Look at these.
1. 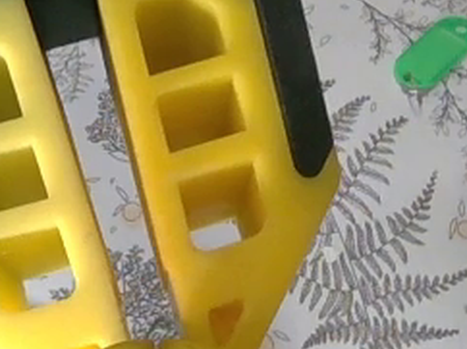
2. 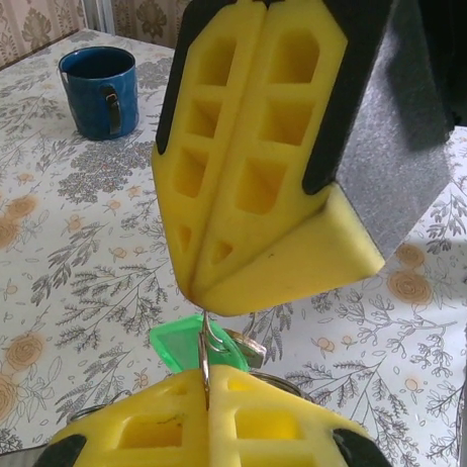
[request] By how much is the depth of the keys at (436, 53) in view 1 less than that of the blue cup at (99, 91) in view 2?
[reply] 8.5 centimeters
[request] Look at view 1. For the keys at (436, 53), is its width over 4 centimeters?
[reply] No
